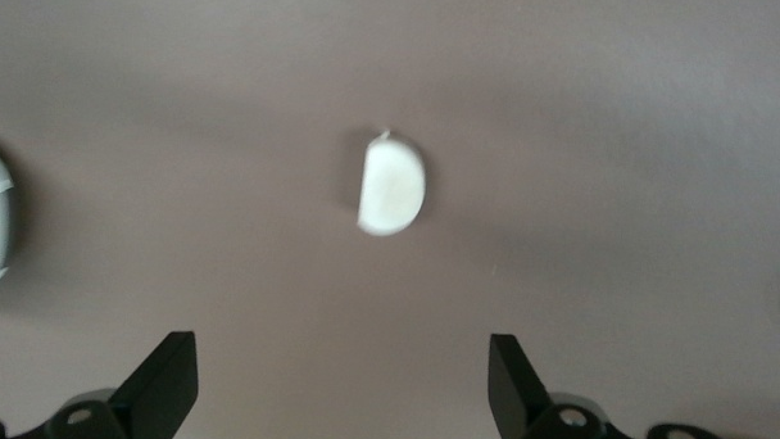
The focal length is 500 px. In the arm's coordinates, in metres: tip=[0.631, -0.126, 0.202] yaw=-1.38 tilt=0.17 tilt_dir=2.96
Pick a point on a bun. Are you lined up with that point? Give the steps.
Bun: pixel (388, 184)
Going straight down, the gripper lands at: (373, 206)
Offset right in the picture: about 0.010 m
Offset up in the picture: about 0.014 m
Picture right, in the arm's axes = (cos(yaw), sin(yaw)) = (cos(-1.38), sin(-1.38)) = (0.190, -0.982)
Picture up, in the arm's axes = (-sin(yaw), cos(yaw)) = (0.982, 0.190)
Move = offset right * picture right + offset up * picture up = 0.010 * (0.190, -0.982) + 0.014 * (0.982, 0.190) = (0.016, -0.007) m
Target = tip + move = (0.631, -0.126) + (0.016, -0.007) = (0.647, -0.133) m
Distance to move = sqrt(0.016^2 + (-0.007)^2) = 0.017 m
Lined up (within 0.02 m)? 0.017 < 0.02, so yes
